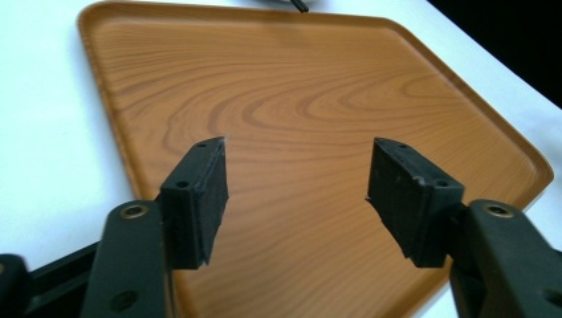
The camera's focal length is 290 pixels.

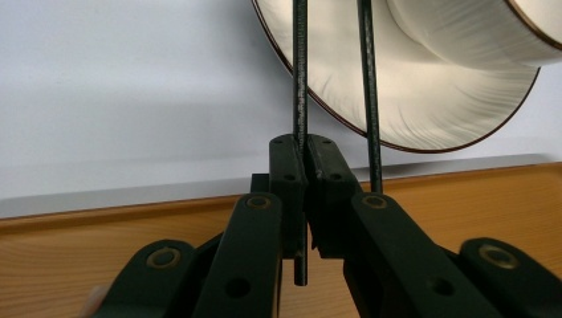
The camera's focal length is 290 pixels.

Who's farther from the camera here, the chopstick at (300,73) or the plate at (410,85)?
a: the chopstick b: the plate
b
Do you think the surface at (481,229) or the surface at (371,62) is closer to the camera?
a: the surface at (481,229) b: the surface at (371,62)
b
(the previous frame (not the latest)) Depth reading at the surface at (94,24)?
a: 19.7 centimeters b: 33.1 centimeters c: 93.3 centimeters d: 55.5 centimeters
a
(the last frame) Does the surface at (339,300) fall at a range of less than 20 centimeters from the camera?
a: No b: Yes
b
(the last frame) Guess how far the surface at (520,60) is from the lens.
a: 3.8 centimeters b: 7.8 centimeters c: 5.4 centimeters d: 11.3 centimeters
d
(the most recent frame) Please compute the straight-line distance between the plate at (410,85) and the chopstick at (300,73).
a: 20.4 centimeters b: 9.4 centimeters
b
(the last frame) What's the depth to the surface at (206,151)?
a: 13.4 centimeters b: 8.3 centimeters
a
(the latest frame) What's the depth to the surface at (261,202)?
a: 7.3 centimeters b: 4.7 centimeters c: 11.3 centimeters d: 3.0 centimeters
a
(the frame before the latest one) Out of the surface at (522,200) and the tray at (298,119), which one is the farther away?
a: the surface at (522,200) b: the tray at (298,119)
a
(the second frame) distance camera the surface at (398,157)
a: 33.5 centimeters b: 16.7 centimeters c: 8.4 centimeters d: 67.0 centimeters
b
